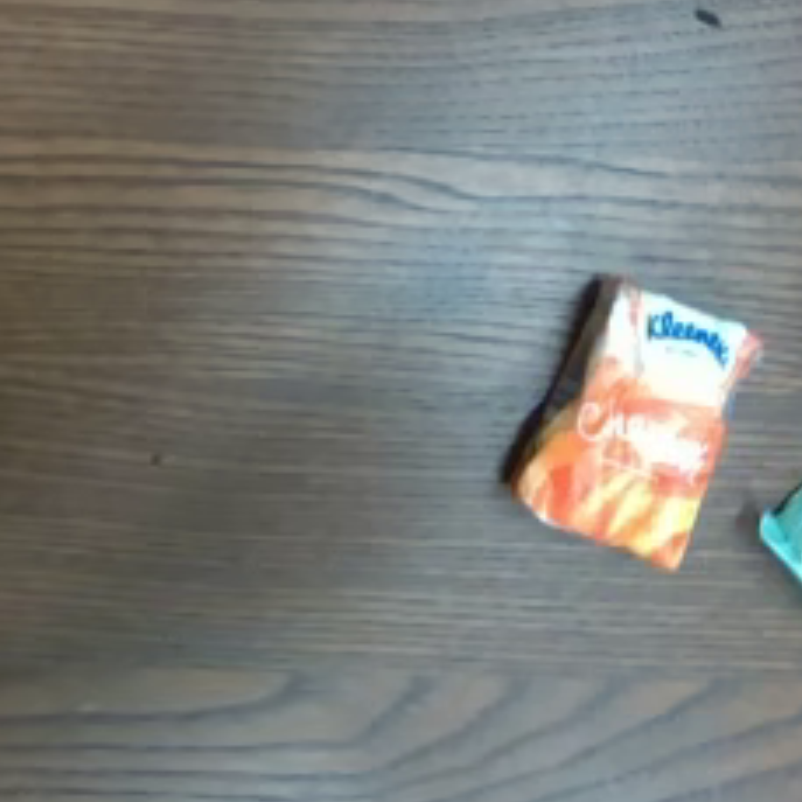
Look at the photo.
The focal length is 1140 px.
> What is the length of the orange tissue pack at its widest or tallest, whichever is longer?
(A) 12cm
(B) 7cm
B
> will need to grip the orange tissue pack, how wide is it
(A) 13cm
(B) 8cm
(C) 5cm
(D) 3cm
C
